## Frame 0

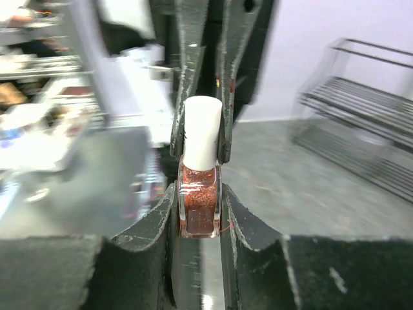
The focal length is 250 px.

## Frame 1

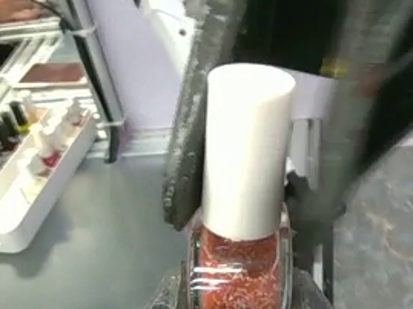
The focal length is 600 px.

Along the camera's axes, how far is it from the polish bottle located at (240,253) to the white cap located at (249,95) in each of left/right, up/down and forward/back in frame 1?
Right by 0.1 inches; up by 1.1 inches; back by 0.5 inches
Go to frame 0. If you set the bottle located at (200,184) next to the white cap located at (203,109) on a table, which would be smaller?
The white cap
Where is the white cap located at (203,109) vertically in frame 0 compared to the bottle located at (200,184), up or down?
Up
